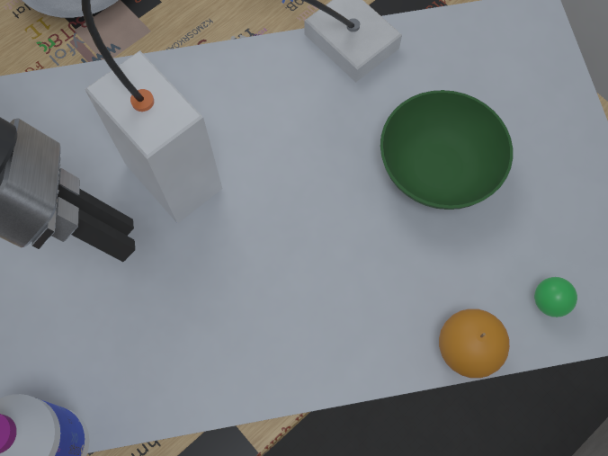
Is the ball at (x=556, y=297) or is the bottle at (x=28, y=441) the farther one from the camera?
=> The ball
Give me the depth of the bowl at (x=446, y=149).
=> ~76.1 cm
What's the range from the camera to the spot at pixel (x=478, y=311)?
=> ~64.9 cm
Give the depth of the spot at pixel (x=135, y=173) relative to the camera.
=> ~73.5 cm
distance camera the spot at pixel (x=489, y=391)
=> ~132.2 cm
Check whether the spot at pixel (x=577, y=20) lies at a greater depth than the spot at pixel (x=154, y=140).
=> Yes
